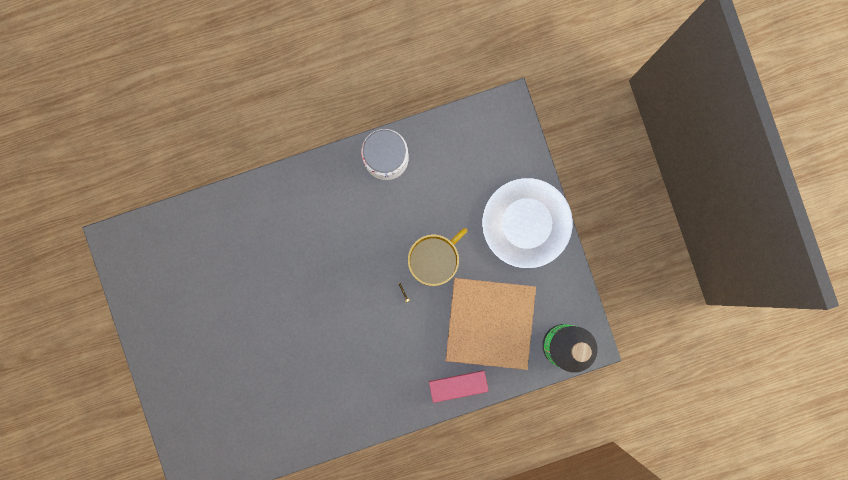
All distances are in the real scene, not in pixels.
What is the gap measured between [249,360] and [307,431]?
16.2cm

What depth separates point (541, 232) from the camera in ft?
8.450

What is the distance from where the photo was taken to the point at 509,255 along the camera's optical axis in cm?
256.6

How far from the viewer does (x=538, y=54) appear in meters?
3.395

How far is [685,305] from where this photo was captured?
11.066 ft

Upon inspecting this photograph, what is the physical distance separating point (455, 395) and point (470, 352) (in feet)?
0.261

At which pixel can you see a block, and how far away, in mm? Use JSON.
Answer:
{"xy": [458, 386], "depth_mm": 2543}

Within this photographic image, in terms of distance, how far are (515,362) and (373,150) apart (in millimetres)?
450

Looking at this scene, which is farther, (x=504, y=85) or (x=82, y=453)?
(x=82, y=453)

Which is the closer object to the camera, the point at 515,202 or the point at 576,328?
the point at 576,328

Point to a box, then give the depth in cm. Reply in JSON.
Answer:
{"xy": [490, 323], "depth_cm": 254.9}

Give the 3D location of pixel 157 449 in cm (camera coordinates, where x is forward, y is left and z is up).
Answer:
(256.6, 47.1, -37.0)

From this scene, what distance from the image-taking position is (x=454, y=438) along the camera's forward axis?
336.2 centimetres

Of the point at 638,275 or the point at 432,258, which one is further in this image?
the point at 638,275

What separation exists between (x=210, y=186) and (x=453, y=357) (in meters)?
0.528

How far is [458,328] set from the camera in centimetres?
254.9

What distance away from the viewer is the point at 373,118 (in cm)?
339.0

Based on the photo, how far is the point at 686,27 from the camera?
266.0 cm

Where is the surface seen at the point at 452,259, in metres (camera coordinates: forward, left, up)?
(2.574, -0.051, -0.035)
